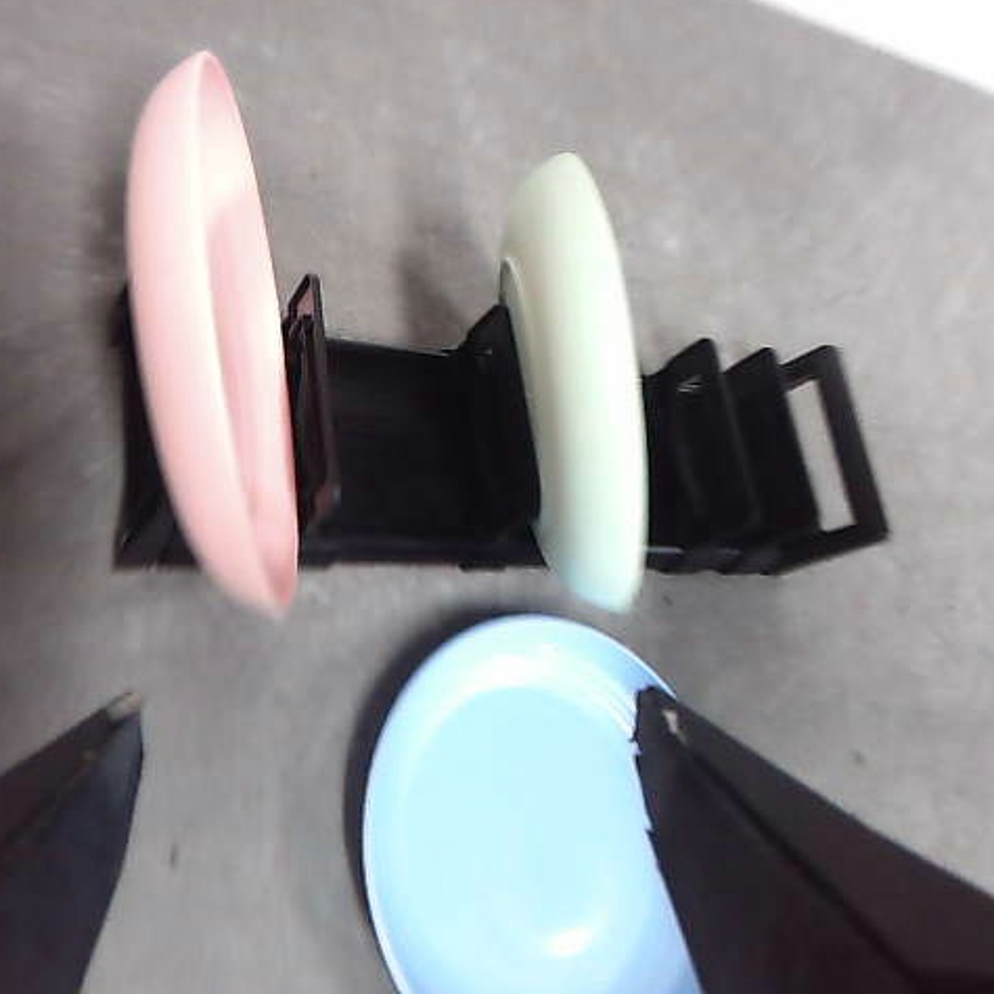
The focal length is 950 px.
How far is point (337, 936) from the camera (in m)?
0.40
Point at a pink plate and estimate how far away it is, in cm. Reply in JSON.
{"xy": [218, 438], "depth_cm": 26.9}
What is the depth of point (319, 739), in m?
0.42
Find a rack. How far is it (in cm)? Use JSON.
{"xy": [752, 453], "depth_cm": 54.1}
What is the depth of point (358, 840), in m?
0.41
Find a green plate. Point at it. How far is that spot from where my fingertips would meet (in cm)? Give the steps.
Where the fingertips would meet: pixel (397, 721), depth ≈ 12.3 cm
Green plate: pixel (584, 375), depth ≈ 33.2 cm
Forward = object depth - fingertip depth = 33.2 - 12.3 = 20.9 cm
Right of the fingertips ≈ 6.7 cm
Down from the fingertips ≈ -7.1 cm
Distance = sqrt(forward^2 + right^2 + down^2) = sqrt(20.9^2 + 6.7^2 + (-7.1)^2) = 23.1 cm
